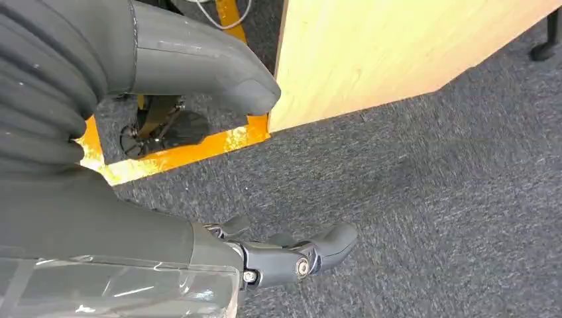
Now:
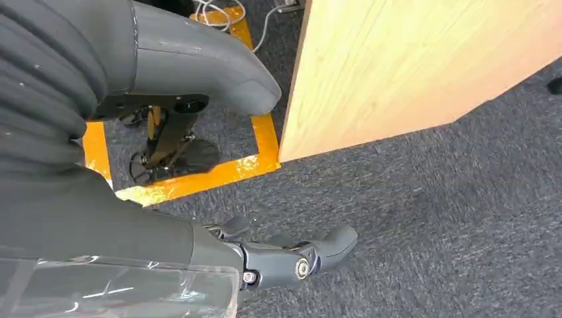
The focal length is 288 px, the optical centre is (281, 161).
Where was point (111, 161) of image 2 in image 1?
[101, 135]
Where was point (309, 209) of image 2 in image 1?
[299, 177]
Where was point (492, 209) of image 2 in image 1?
[472, 173]
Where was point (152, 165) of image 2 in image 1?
[143, 137]
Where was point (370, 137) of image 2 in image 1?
[356, 106]
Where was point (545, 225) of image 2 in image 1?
[519, 187]
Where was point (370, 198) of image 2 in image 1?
[357, 165]
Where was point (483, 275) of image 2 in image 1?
[461, 234]
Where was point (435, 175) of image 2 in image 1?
[419, 142]
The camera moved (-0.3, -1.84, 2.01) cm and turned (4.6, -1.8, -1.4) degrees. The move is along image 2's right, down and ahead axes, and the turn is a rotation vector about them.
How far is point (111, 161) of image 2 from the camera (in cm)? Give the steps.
Match in image 1: (101, 135)
Lens distortion: small
With the camera's turn undone = (101, 135) rotated by (-4.6, 1.8, 1.4) degrees = (115, 154)
Disparity in y = 154 - 161 = -7 px, too small to triangulate
Depth by eye ≈ 74.6 cm
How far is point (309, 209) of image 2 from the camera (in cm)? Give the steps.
Match in image 1: (299, 177)
Lens distortion: small
With the camera's turn undone = (299, 177) rotated by (-4.6, 1.8, 1.4) degrees = (308, 201)
Disparity in y = 201 - 209 = -8 px, too small to triangulate
Depth by eye ≈ 76.0 cm
